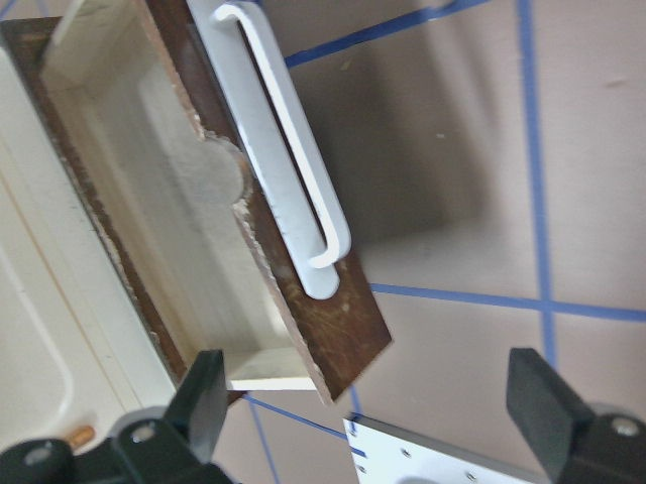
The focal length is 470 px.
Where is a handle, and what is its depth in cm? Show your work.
Position in the image: (315, 254)
Edge pixels: (248, 153), (308, 128)
Size in pixels = √((308 - 248)² + (153 - 128)²) = 65 px
Physical size ≈ 3.6 cm
Distance from the camera = focal length × physical size / size in pixels = 470 × 3.6 / 65 = 26.0 cm
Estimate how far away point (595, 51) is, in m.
0.287
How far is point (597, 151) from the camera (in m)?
0.309
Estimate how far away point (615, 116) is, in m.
0.294
